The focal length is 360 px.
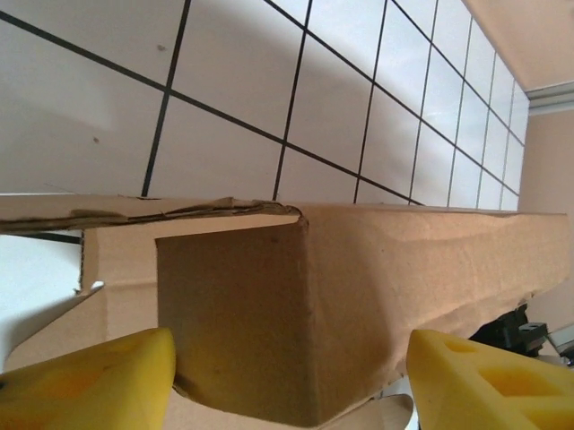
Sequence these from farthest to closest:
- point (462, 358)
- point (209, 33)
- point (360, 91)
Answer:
point (360, 91)
point (209, 33)
point (462, 358)

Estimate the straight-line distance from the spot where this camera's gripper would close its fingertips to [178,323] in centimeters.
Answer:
3.3

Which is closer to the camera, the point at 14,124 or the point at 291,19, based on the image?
the point at 14,124

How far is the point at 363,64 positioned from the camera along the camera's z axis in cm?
34.9

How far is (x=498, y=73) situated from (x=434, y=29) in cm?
22.3

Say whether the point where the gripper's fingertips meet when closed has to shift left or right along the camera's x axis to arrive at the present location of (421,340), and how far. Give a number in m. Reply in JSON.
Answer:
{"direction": "right", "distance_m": 0.032}

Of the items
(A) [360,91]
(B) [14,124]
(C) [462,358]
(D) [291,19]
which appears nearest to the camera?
(C) [462,358]

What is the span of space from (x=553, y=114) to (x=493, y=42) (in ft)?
0.909

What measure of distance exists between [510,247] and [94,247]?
0.771 feet

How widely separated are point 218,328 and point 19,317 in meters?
0.144

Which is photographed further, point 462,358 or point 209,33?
point 209,33

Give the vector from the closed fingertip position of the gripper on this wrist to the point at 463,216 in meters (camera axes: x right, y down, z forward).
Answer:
(0.075, -0.034, 0.058)

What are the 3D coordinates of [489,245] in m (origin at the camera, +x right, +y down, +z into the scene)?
(0.101, 0.014, 0.175)

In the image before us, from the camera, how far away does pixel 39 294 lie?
0.180 meters

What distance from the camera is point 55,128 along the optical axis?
18.3 cm

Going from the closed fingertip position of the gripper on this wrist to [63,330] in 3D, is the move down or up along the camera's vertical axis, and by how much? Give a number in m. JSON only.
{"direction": "down", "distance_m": 0.026}

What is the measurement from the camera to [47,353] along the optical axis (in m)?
0.182

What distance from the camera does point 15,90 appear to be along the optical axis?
172 mm

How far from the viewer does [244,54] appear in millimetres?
257

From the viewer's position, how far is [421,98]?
42.6cm

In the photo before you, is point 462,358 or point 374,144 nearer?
point 462,358

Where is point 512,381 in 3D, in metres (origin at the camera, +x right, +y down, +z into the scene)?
(0.047, 0.034, 0.072)

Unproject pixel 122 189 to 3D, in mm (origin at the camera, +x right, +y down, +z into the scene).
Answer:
(-95, -16, 206)

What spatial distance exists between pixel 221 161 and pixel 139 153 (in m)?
0.057

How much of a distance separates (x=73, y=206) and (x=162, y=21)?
12.4 cm

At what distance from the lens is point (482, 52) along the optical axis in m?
0.539

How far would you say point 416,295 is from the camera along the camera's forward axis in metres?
0.119
